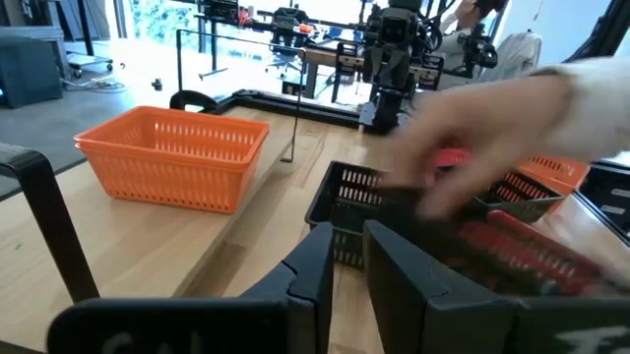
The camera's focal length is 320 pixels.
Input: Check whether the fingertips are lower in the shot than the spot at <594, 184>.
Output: Yes.
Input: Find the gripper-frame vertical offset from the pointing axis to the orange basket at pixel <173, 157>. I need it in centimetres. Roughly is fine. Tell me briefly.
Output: It's 2 centimetres down in the gripper's frame.
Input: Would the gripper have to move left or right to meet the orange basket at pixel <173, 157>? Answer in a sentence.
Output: The lateral correction needed for the orange basket at pixel <173, 157> is to the left.
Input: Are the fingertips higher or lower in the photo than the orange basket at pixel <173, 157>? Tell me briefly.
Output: The fingertips are lower in the photo.
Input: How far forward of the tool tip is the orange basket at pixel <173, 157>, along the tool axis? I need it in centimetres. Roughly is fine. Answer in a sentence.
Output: Moving straight along its axis, the tool tip reaches the level of the orange basket at pixel <173, 157> after 17 centimetres.
